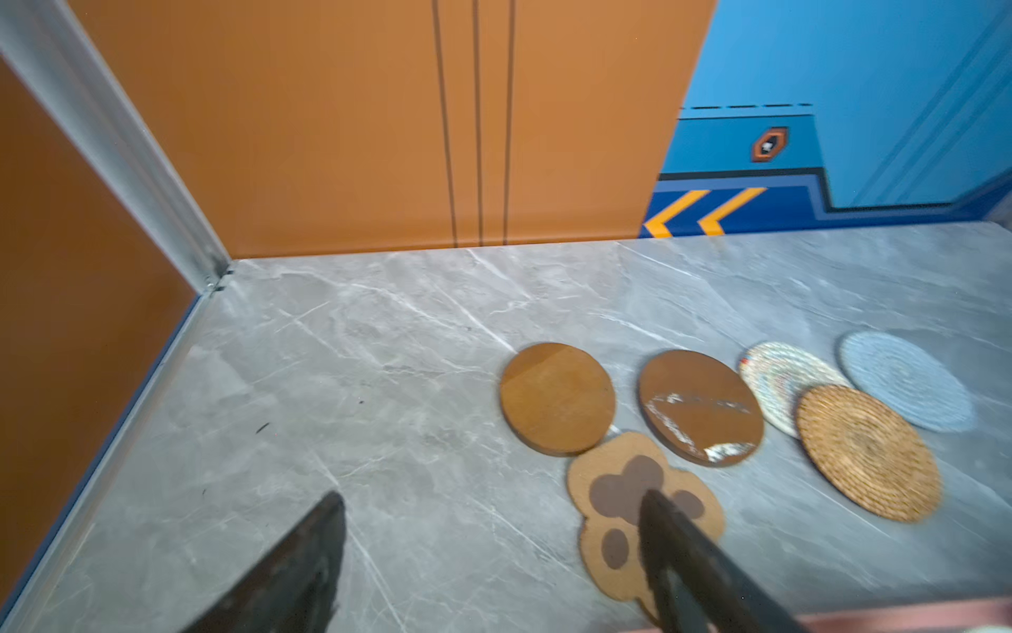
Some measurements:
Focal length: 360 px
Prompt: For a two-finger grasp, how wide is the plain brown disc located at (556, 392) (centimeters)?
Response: 10.6 cm

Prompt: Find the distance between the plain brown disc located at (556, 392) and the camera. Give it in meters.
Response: 0.339 m

